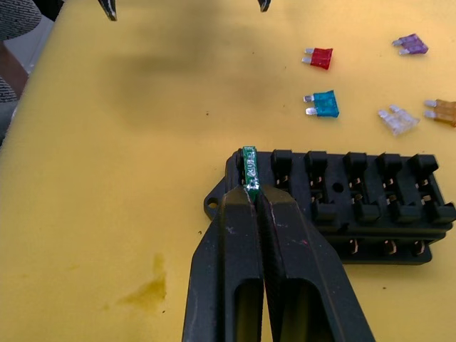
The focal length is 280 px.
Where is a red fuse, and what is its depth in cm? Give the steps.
Pixel: (320, 58)
Opposite edges: (305, 52), (330, 59)
Span in pixels = √((330 − 305)² + (59 − 52)²) = 26 px
Actual span ≈ 1.9 cm
Depth = focal length × actual span / span in pixels = 280 × 1.9 / 26 = 20.5 cm
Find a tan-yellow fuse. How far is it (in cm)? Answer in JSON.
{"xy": [444, 112], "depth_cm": 18.3}
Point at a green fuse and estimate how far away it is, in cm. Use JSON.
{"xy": [249, 151], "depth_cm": 11.4}
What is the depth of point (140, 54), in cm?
19.5
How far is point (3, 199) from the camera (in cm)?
13.9
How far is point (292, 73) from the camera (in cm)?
19.6
